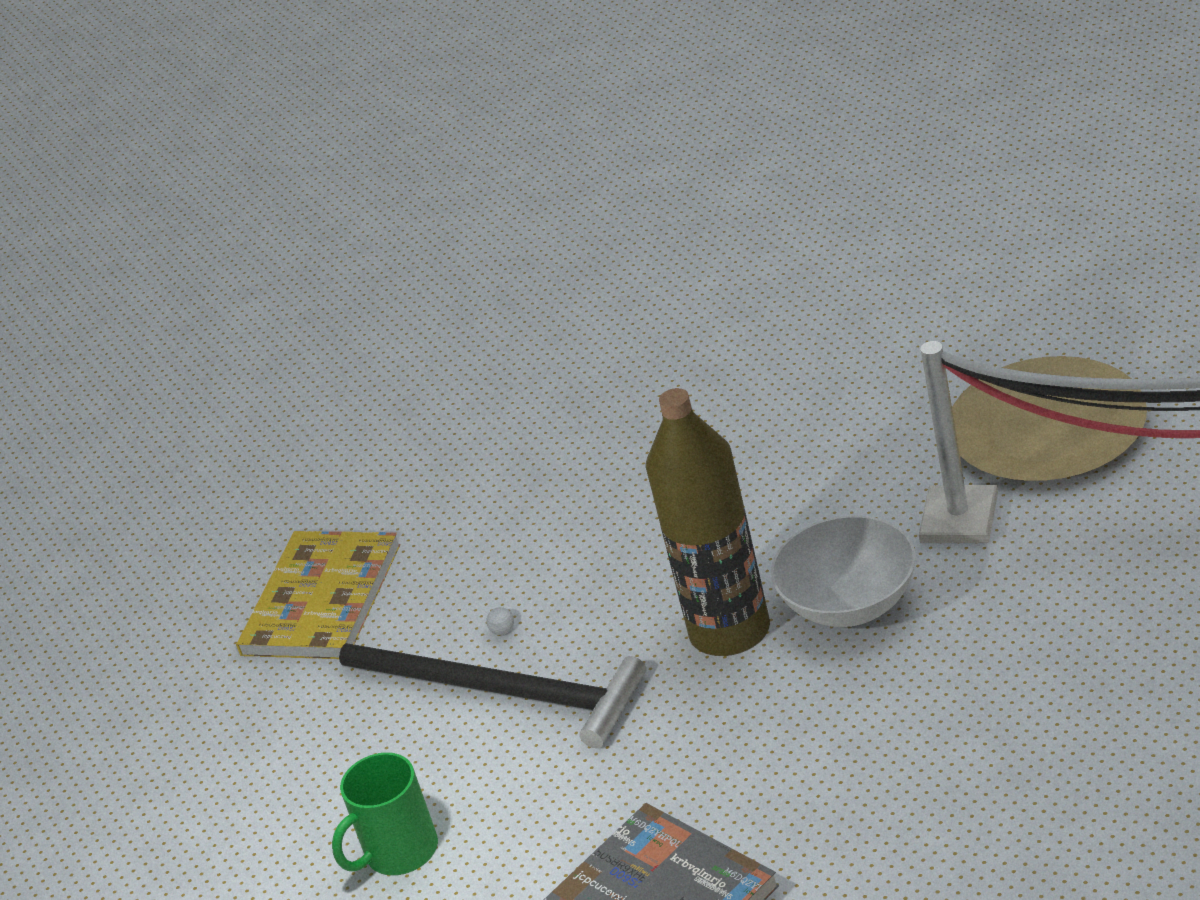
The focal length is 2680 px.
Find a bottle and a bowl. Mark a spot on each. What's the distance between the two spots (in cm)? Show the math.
Bottle: at (706, 531), depth ≈ 269.2 cm
Bowl: at (844, 570), depth ≈ 285.2 cm
Offset across the image ≈ 16.0 cm
Depth offset = 285.2 − 269.2 = 16.0 cm
Straight-line distance = √(offset across the image² + depth offset²) = √(16.0² + 16.0²) = 22.6 cm
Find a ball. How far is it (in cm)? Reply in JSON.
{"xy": [500, 621], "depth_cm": 287.7}
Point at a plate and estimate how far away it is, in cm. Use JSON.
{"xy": [1037, 438], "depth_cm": 296.1}
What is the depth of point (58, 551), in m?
3.180
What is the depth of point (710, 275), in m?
3.347
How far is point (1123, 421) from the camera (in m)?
2.942
